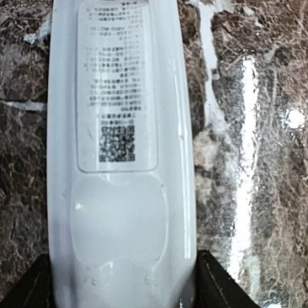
[request] How far forward is the labelled cover plate at x=115, y=83, measured from the fingertips along where the gripper points (centimetres)?
[reply] 2.0 centimeters
[request] Lining up with the labelled cover plate at x=115, y=83 — what's the left/right and up/down move for the gripper (centimetres)?
[reply] 0.3 centimeters to the left, 6.0 centimeters up
